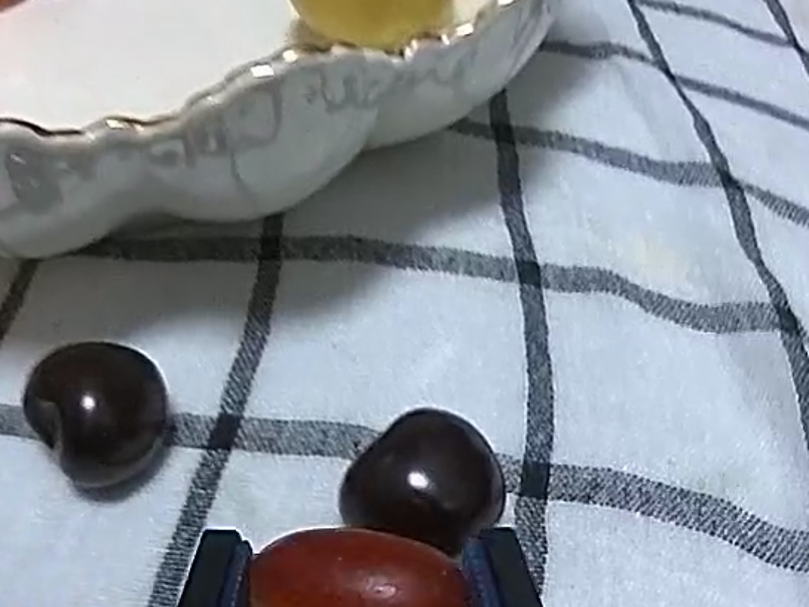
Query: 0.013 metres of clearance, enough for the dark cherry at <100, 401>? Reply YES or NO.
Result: NO
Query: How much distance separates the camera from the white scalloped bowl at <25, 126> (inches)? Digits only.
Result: 5.6
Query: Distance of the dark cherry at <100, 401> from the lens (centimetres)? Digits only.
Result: 16.0
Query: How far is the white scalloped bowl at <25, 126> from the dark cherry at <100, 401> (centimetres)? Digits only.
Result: 5.1
